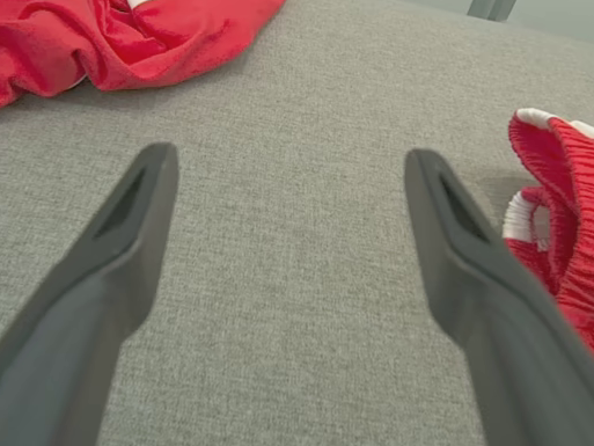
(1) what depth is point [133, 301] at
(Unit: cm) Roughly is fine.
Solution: 8 cm
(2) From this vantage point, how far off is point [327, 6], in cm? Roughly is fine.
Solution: 40 cm
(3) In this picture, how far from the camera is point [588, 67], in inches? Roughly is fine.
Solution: 17 in
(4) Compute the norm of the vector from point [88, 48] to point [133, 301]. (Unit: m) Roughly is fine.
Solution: 0.19 m
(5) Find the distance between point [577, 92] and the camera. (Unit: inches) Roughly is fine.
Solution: 15 in
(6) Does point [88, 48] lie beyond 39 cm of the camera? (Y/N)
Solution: N
